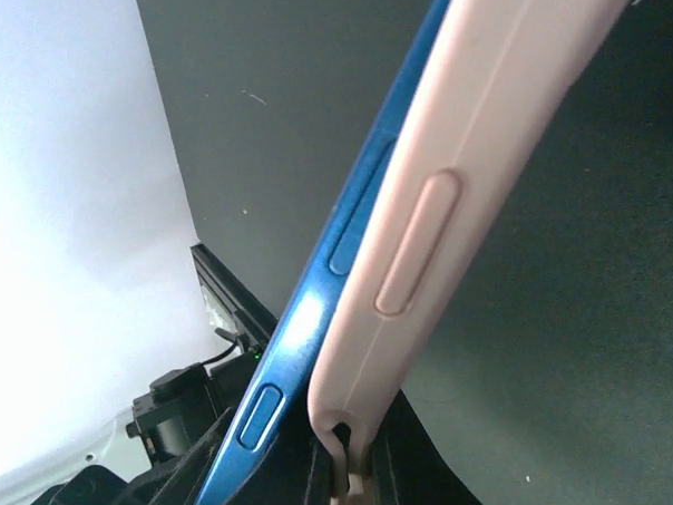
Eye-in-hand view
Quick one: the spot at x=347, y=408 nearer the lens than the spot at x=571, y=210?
Yes.
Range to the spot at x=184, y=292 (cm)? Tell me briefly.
The spot at x=184, y=292 is at a depth of 75.9 centimeters.
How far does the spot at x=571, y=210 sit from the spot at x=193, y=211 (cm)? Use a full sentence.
Taking depth into account, the spot at x=193, y=211 and the spot at x=571, y=210 are 56.3 centimeters apart.
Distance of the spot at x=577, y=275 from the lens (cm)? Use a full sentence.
The spot at x=577, y=275 appears at a camera distance of 14.2 centimeters.
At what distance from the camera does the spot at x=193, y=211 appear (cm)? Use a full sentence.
In camera coordinates, the spot at x=193, y=211 has a depth of 62.4 centimeters.
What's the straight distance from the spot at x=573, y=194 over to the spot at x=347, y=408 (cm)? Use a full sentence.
A string stretched from the spot at x=573, y=194 to the spot at x=347, y=408 would measure 11.0 centimeters.
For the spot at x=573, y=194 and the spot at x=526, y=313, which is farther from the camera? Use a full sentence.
Between the spot at x=526, y=313 and the spot at x=573, y=194, the one that lies farther from the camera is the spot at x=526, y=313.
